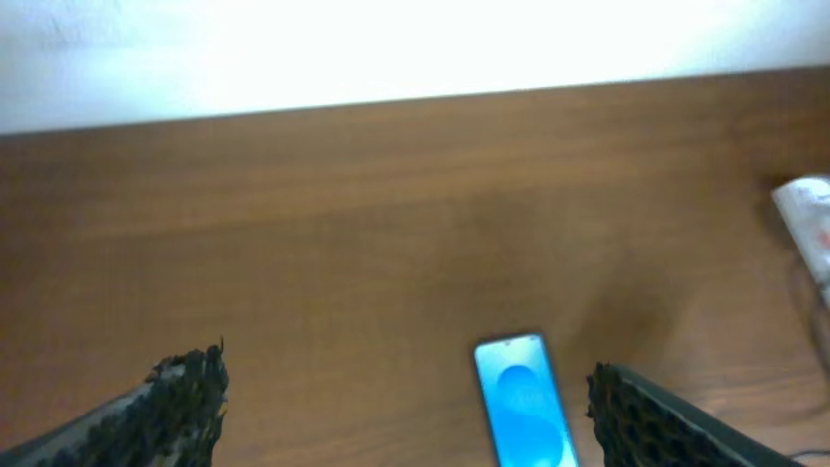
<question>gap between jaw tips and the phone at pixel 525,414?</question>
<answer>Approximately 371 millimeters.</answer>
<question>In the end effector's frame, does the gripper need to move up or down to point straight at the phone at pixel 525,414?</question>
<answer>Down.</answer>
